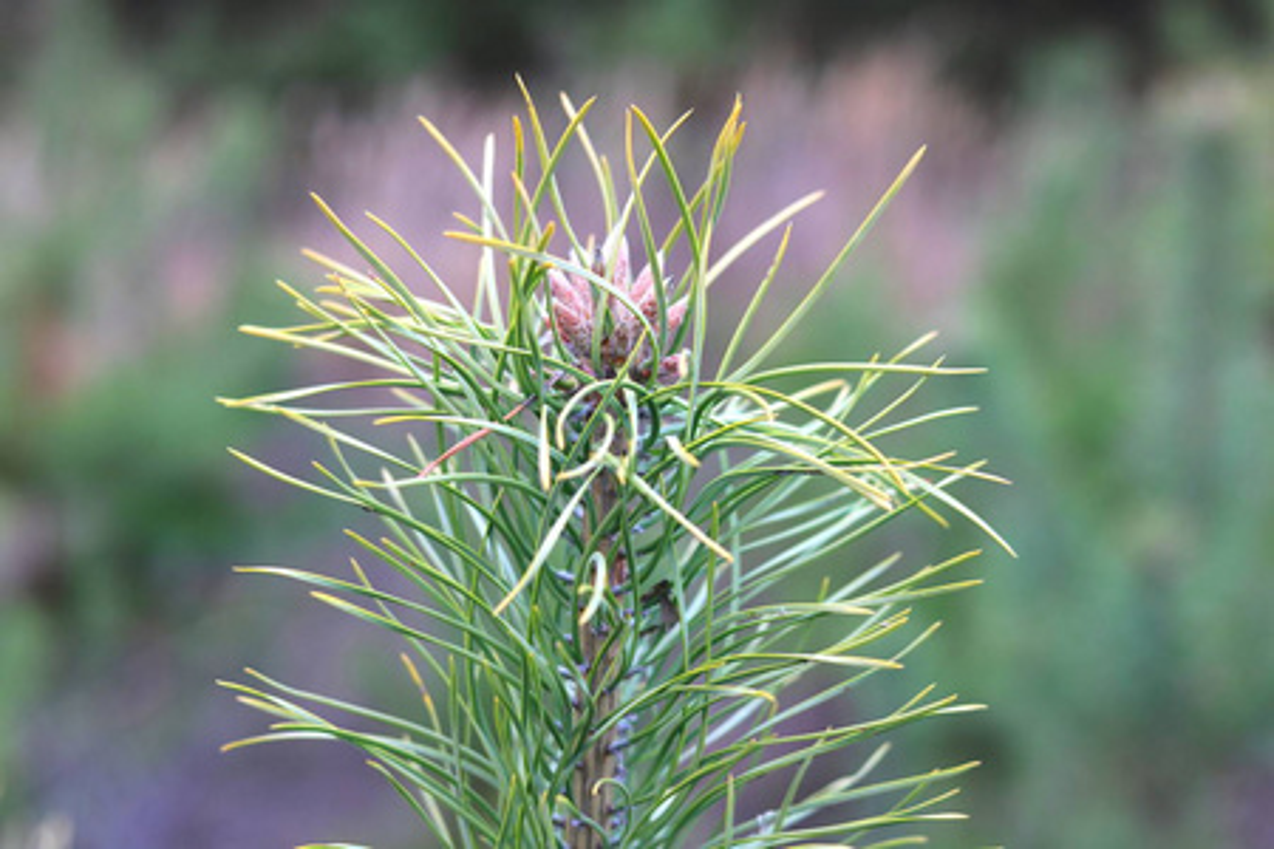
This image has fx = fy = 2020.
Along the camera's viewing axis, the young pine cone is 26.4 cm out.
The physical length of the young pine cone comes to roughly 2.2 cm.
